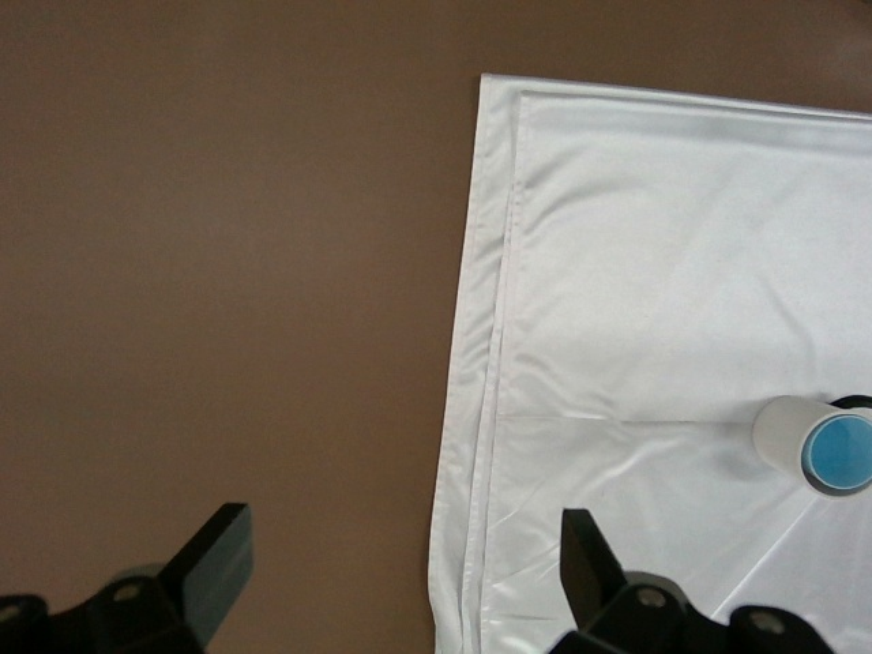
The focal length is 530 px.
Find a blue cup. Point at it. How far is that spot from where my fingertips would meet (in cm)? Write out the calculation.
Where the fingertips would meet: at (407, 532), depth ≈ 16.4 cm
Blue cup: at (837, 450), depth ≈ 52.8 cm
Ahead = object depth - fingertip depth = 52.8 - 16.4 = 36.4 cm
Right of the fingertips ≈ 41.1 cm
Down from the fingertips ≈ 5.6 cm
Straight-line distance = √(ahead² + right² + down²) = √(36.4² + 41.1² + 5.6²) = 55.2 cm
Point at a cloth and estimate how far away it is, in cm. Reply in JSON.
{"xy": [668, 262], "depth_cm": 59.0}
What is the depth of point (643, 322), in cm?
59.7
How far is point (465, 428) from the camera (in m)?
0.606
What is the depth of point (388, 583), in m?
0.624
